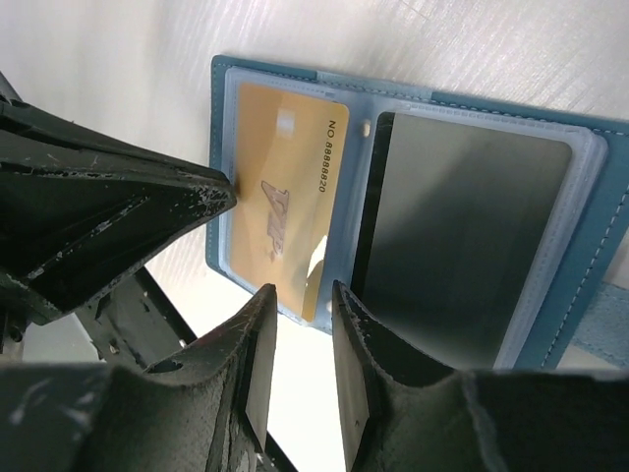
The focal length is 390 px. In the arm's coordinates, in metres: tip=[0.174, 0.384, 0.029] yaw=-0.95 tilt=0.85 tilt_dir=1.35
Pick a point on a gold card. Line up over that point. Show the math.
Gold card: at (291, 133)
Where the gripper would land: (314, 286)
Offset right in the image ≈ -0.009 m
Offset up in the image ≈ 0.059 m
Image right, in the arm's axes = (cos(yaw), sin(yaw)) = (cos(-0.95), sin(-0.95)) = (0.582, -0.813)
Image up, in the arm's axes = (-sin(yaw), cos(yaw)) = (0.813, 0.582)
Move = offset right * image right + offset up * image up = -0.009 * (0.582, -0.813) + 0.059 * (0.813, 0.582) = (0.043, 0.042) m
Goal = tip + move = (0.174, 0.384) + (0.043, 0.042) = (0.217, 0.426) m
Distance to move = sqrt(0.043^2 + 0.042^2) = 0.060 m
Lined up before moving (within 0.02 m)? 0.060 >= 0.02, so no
